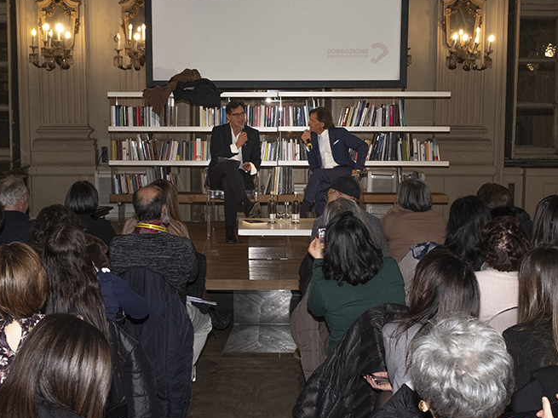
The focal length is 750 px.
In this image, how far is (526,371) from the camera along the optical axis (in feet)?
7.56

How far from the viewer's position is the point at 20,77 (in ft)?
28.0

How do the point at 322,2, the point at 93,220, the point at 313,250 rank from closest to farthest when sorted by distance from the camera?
1. the point at 313,250
2. the point at 93,220
3. the point at 322,2

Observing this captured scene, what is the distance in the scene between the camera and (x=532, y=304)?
2452mm

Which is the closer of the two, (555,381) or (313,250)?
(555,381)

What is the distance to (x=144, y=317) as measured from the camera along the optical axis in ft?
10.7

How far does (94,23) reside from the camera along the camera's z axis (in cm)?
848

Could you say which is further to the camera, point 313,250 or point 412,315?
point 313,250

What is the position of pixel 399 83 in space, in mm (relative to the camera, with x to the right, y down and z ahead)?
(1333, -1394, 8337)

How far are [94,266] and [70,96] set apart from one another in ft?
19.8

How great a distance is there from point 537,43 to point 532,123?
3.27 feet

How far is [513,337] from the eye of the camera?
237 centimetres

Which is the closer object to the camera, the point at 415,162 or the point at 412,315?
the point at 412,315

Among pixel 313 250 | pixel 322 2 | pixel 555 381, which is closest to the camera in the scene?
pixel 555 381

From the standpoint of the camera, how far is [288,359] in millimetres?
4998

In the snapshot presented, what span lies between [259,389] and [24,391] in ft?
9.43

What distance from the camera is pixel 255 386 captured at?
452 centimetres

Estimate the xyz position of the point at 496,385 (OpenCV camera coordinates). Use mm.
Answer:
(467, 380, 1644)

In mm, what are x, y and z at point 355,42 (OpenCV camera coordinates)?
(844, -1836, 8312)

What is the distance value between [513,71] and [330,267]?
6.59 meters

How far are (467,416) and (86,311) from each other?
4.94ft

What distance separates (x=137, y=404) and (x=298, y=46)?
615cm

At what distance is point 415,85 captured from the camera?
28.7 feet
